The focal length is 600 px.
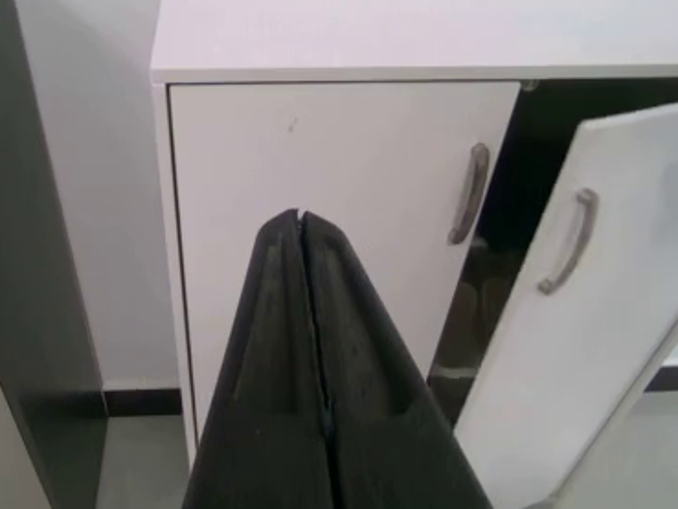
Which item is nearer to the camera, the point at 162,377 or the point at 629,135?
the point at 629,135

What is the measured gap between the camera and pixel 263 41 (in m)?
0.379

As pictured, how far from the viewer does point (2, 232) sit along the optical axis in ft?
1.591

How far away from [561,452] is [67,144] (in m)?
0.637

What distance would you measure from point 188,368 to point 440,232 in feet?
0.795

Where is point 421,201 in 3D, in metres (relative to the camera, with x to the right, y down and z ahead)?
(0.056, -0.037, 0.435)

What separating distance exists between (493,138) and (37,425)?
0.503 m

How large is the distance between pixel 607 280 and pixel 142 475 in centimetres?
67.0

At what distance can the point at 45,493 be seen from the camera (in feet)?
2.003

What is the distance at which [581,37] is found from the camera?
431mm

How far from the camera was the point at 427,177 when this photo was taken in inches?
16.66

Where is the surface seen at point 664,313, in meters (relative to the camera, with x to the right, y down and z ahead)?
(0.281, 0.052, 0.568)

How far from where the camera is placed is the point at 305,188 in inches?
16.10

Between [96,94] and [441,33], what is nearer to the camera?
[441,33]

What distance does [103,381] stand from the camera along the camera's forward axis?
86.5 cm

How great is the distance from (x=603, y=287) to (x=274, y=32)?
32.3 centimetres

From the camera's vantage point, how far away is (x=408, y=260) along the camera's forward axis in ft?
1.536

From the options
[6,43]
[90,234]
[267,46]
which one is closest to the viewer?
[267,46]

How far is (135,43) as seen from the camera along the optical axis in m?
0.561

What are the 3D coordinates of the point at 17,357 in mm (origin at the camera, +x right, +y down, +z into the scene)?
(-297, 96, 518)

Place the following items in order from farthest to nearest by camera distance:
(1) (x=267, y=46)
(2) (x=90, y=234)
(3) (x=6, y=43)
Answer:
(2) (x=90, y=234) > (3) (x=6, y=43) > (1) (x=267, y=46)

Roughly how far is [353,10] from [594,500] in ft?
2.560

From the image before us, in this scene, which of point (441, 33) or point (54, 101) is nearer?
point (441, 33)
